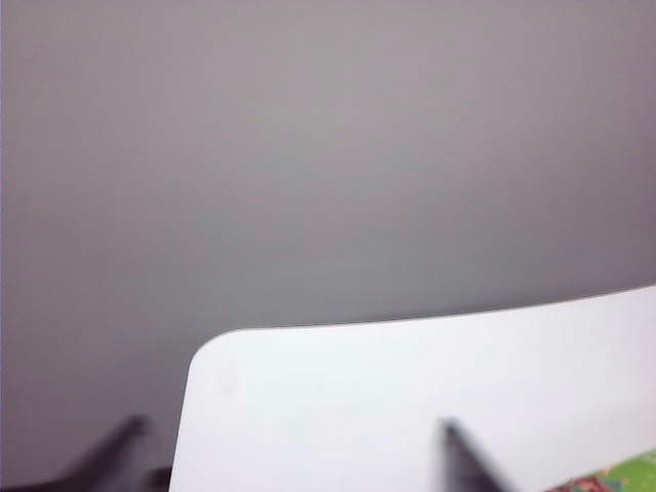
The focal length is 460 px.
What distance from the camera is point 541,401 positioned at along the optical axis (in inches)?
16.06

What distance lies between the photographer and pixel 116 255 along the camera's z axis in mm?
776

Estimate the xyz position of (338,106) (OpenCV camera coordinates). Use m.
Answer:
(0.003, -0.211, 0.697)

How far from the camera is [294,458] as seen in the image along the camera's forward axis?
373 mm

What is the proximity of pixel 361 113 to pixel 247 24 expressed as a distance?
201 mm

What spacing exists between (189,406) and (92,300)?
1.593ft

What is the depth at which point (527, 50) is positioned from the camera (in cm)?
69.4

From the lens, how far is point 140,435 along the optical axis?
93mm

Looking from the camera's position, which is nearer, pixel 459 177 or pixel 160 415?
pixel 459 177

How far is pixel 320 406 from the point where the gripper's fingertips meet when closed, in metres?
0.341

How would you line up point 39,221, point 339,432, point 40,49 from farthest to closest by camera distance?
point 39,221, point 40,49, point 339,432

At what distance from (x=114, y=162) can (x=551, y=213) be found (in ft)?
2.441

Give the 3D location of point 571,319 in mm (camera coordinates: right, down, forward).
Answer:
(254, 78, 507)

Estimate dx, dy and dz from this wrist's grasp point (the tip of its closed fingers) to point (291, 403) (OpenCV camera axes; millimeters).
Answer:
(-32, 104, 329)

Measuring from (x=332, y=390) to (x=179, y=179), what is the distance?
0.442 metres

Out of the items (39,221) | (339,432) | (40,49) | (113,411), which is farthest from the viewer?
(113,411)

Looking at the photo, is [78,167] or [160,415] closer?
[78,167]

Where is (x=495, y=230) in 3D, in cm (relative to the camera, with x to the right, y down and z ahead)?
(29.3, -3.2, 86.1)

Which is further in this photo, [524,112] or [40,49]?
[524,112]

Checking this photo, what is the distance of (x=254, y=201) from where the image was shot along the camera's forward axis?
29.85 inches

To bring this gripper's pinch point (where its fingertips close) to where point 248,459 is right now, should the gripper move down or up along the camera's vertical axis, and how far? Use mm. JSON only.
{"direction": "down", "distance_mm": 132}

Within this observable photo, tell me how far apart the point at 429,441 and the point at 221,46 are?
21.52 inches

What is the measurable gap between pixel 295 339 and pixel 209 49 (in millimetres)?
407

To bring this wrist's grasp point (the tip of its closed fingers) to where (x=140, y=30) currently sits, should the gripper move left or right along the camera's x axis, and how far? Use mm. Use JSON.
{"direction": "left", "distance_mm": 242}

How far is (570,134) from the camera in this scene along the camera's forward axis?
0.775m

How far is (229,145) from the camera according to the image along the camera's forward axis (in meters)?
0.703

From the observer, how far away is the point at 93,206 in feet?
2.384
